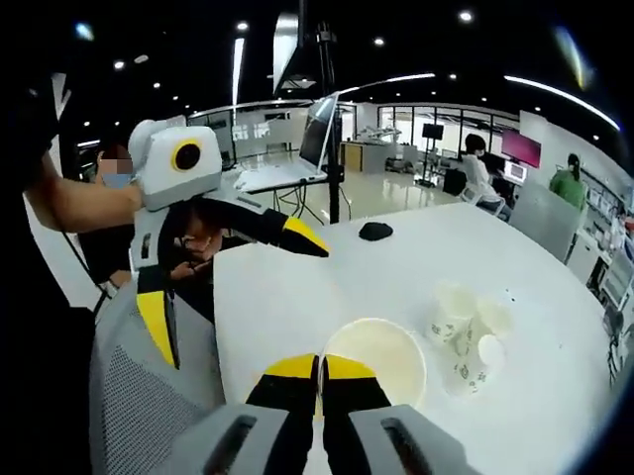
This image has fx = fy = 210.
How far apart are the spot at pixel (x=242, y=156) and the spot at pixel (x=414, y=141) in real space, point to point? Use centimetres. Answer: 497.8 centimetres.
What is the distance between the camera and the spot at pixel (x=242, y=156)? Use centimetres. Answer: 535.3 centimetres.
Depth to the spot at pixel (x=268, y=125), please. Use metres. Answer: 5.071 metres.
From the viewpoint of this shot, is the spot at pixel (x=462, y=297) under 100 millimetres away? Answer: No.
